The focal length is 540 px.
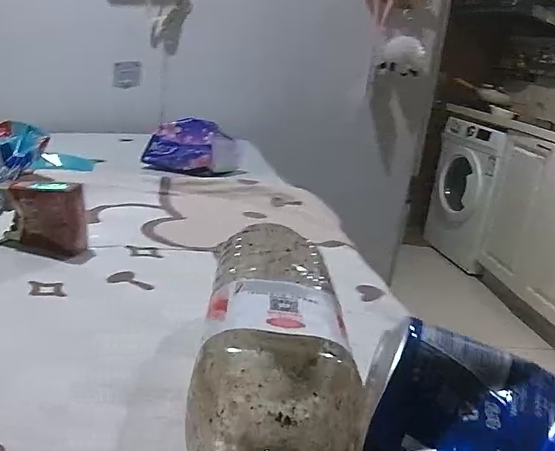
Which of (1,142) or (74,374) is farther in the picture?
(1,142)

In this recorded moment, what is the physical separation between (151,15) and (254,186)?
645 mm

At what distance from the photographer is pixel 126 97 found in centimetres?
111.3

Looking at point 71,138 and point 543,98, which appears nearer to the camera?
point 71,138

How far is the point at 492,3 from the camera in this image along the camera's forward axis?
2.89 metres

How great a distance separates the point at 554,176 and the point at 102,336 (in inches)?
94.23

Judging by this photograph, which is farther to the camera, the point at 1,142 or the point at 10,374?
the point at 1,142

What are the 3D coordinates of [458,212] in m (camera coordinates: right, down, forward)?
(1.045, -0.112, 3.008)

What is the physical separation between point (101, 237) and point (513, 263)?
8.022 ft

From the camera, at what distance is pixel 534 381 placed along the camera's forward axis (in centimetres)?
16.7

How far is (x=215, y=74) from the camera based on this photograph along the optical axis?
1134mm

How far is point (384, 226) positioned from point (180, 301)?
3.330 feet

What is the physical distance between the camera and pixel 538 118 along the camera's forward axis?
3008mm

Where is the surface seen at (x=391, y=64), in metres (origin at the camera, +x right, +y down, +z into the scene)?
(0.246, -0.369, 1.139)

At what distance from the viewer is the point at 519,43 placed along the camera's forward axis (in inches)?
124.51

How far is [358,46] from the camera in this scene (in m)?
1.16

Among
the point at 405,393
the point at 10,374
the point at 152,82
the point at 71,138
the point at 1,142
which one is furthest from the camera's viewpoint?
the point at 152,82

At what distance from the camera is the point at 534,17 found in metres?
2.63

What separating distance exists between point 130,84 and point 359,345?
952mm

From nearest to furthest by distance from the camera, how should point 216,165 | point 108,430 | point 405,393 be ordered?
point 405,393
point 108,430
point 216,165

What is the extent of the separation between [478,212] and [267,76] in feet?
6.61

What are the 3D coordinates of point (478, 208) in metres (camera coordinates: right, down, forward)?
(1.094, -0.133, 2.821)

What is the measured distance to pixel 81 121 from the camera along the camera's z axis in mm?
1109
